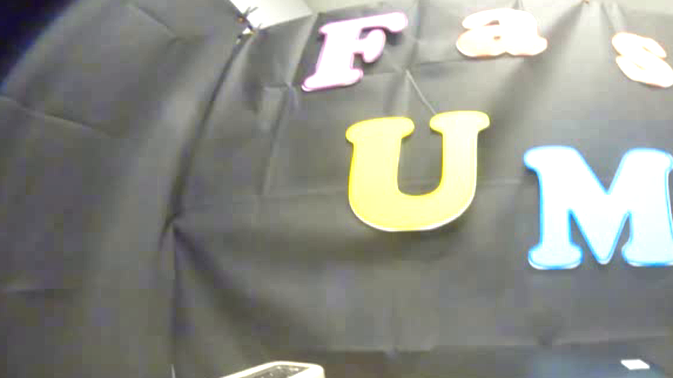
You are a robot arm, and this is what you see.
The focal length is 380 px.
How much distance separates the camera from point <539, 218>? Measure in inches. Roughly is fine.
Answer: Roughly 29 inches
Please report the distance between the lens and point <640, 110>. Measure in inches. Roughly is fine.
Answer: Roughly 29 inches
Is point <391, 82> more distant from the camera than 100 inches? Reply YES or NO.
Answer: NO
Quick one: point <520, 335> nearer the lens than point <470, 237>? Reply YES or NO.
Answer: YES
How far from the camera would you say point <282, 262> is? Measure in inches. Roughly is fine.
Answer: Roughly 36 inches
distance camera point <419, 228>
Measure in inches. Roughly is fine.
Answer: Roughly 32 inches
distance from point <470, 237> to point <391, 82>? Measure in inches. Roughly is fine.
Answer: Roughly 22 inches
